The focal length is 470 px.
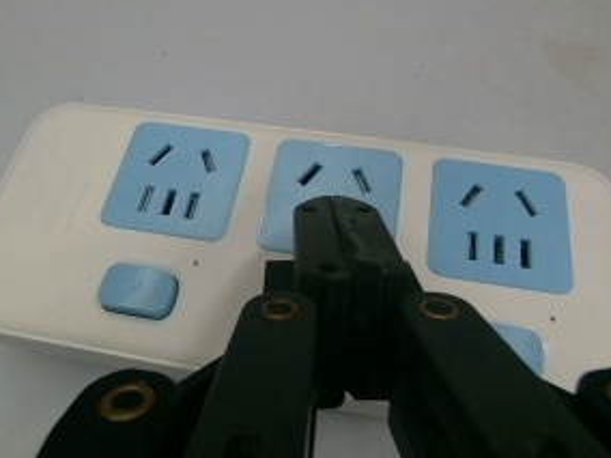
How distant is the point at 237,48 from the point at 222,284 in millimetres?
117

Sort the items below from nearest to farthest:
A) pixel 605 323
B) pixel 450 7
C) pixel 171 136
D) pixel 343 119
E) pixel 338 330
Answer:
pixel 338 330
pixel 605 323
pixel 171 136
pixel 343 119
pixel 450 7

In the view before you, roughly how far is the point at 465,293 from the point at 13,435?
4.95 inches

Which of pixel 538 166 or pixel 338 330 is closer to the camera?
pixel 338 330

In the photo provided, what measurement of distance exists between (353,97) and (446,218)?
0.252 ft

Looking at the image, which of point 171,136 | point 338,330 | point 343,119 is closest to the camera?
point 338,330

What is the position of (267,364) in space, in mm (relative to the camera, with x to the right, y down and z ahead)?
(-5, 18, 62)

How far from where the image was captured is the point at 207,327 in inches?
4.25

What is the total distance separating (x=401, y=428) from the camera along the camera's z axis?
0.253ft

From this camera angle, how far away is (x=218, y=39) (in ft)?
0.632

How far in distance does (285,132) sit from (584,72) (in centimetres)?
12.7

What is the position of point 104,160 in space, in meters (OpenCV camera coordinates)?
(-0.056, -0.019, 0.130)

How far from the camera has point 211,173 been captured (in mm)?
127

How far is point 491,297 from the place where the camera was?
0.109 metres

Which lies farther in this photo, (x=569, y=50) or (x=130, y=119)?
(x=569, y=50)

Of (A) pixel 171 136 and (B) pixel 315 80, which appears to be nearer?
(A) pixel 171 136

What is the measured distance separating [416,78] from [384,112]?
0.022 meters

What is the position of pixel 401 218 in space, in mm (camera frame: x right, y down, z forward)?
(24, -3, 119)

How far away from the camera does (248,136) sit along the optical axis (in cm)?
13.2

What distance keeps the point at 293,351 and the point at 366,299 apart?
0.066 feet

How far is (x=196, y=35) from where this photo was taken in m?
0.194

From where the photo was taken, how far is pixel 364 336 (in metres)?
0.080

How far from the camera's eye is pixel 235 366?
0.062m
